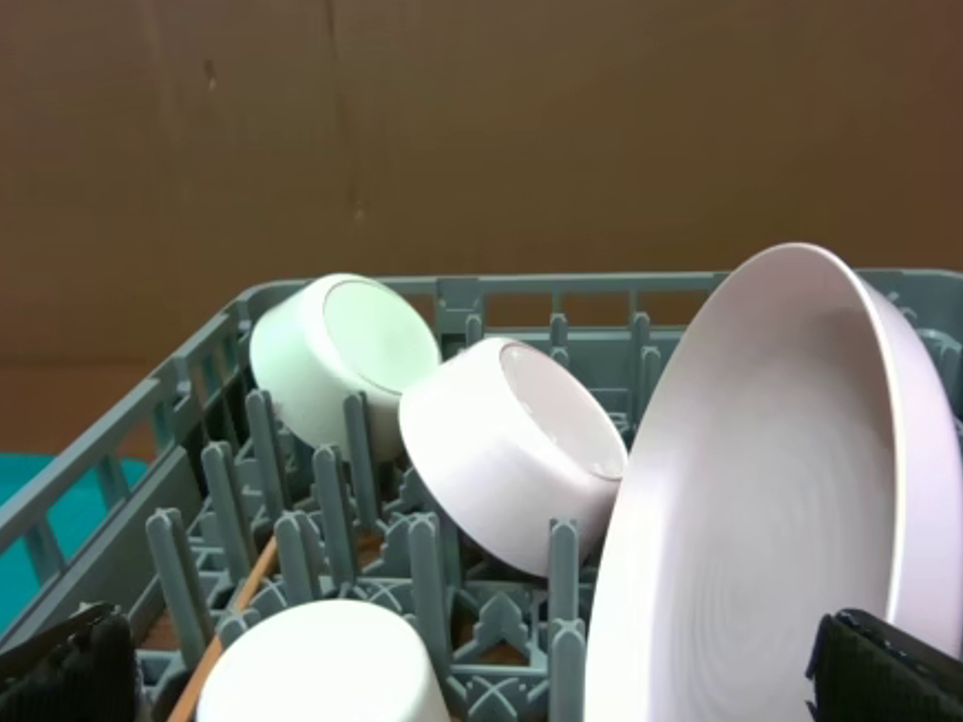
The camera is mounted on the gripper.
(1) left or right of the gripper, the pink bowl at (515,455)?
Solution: right
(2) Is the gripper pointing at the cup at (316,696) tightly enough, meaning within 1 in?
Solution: no
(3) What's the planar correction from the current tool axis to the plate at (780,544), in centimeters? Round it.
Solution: right 9 / down 6
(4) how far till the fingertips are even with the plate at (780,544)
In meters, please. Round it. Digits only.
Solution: 0.10
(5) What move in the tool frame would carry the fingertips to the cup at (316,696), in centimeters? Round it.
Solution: left 4 / down 6 / forward 4
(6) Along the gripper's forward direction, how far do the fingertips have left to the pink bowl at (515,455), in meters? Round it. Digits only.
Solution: 0.18
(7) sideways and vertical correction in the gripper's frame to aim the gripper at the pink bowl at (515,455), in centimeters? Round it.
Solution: right 2 / down 8
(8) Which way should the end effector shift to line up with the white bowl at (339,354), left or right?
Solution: left
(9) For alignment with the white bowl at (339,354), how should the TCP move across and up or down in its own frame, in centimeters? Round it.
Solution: left 7 / down 7
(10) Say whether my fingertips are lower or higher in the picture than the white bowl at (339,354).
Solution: lower
